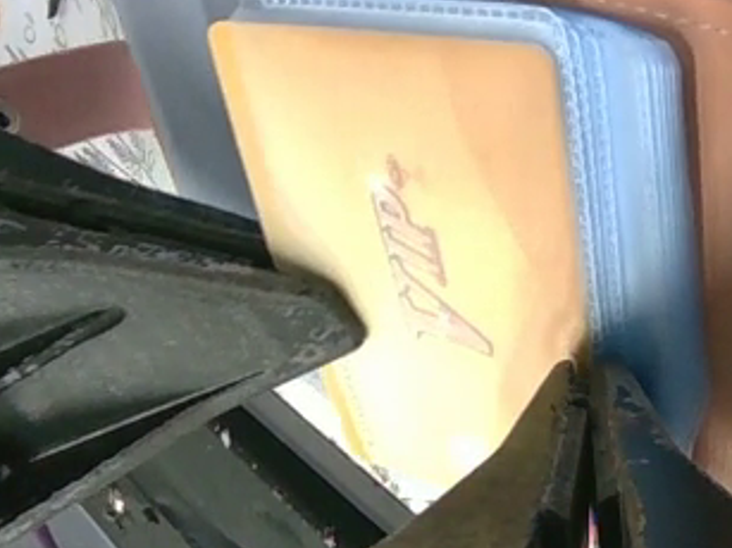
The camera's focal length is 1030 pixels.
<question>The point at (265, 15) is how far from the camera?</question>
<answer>14.9 centimetres.</answer>
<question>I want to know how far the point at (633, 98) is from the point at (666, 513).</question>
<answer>5.0 centimetres.</answer>
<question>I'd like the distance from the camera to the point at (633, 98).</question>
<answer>11.5 centimetres.</answer>
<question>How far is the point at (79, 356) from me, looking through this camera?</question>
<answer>17.6 centimetres.</answer>
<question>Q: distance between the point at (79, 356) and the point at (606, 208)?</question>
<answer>9.2 centimetres.</answer>
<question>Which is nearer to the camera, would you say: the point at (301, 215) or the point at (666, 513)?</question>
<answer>The point at (666, 513).</answer>
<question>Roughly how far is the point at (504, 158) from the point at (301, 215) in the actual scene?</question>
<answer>4.3 centimetres.</answer>
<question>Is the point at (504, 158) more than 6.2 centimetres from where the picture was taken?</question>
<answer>Yes.</answer>
